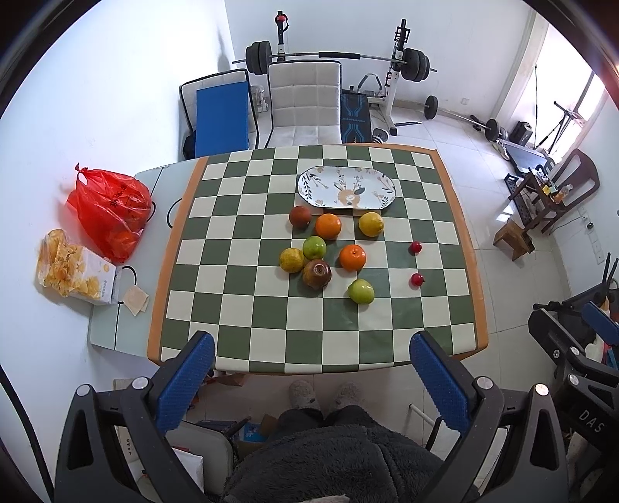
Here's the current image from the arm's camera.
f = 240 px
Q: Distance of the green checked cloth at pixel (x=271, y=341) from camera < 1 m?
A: yes
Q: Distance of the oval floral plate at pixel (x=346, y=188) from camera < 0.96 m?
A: yes
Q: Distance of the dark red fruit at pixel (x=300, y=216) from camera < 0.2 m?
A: no
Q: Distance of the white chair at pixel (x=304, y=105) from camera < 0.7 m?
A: no
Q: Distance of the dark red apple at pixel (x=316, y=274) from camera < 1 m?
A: yes
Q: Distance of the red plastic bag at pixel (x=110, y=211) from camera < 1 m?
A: yes
